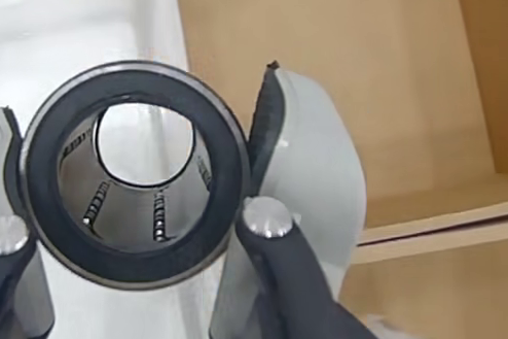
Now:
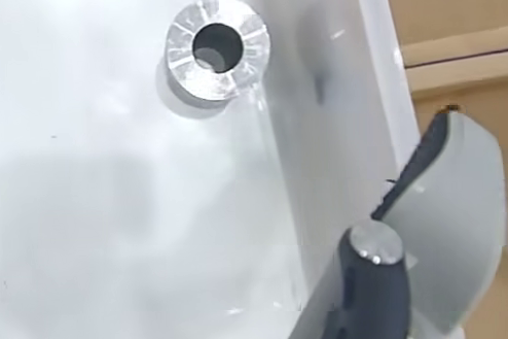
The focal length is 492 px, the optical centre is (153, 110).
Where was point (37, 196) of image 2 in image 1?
out of view
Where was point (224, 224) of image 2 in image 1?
out of view
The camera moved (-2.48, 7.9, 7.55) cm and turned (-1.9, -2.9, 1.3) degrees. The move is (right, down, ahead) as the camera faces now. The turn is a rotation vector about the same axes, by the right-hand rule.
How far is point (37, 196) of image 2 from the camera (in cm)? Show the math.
Match in image 1: out of view, so can't triangulate
Depth by eye: about 22.9 cm
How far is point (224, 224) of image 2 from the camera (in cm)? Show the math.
Match in image 1: out of view, so can't triangulate
Depth by eye: about 22.5 cm
